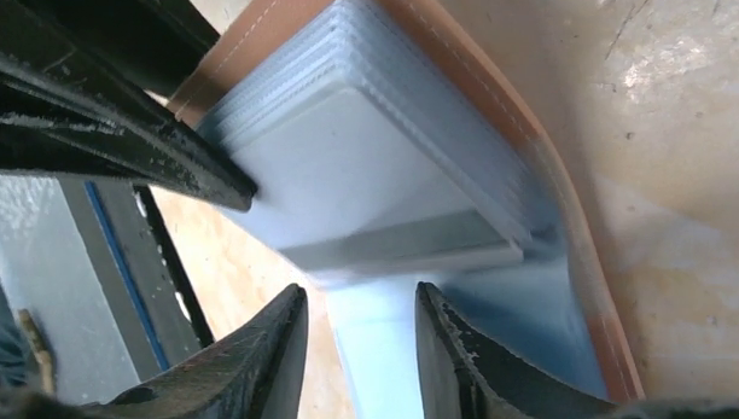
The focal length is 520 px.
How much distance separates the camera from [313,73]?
9.8 centimetres

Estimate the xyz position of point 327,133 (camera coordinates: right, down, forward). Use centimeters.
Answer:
(-0.8, -1.5, 10.6)

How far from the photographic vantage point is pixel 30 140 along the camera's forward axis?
13.7 cm

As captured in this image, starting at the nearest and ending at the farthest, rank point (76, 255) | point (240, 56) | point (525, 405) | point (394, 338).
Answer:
1. point (525, 405)
2. point (240, 56)
3. point (394, 338)
4. point (76, 255)

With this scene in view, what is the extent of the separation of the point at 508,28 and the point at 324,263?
0.270 feet

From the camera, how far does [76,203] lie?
37.4 cm

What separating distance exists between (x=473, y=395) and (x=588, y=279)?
53mm

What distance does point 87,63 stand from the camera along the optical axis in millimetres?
107

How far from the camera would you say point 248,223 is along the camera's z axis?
15.6 cm

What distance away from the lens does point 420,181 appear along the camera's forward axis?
0.107m

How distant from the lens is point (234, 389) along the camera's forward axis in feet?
0.247

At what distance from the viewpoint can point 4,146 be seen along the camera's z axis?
5.36 inches

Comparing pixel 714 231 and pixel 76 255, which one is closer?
pixel 714 231

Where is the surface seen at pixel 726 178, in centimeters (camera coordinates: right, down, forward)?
(6.6, -0.6, 9.6)

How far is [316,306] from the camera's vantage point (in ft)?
0.662

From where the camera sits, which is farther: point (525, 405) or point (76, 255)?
point (76, 255)

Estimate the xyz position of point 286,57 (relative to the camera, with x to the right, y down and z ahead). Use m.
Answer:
(-0.017, -0.031, 0.108)

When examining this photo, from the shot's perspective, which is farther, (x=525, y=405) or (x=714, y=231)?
(x=714, y=231)

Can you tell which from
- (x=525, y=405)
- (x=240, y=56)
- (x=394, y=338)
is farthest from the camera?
(x=394, y=338)

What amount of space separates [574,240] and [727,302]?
31 millimetres

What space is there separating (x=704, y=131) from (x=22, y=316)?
69.8cm

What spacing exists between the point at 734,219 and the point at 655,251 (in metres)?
0.016

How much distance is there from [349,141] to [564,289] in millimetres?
56
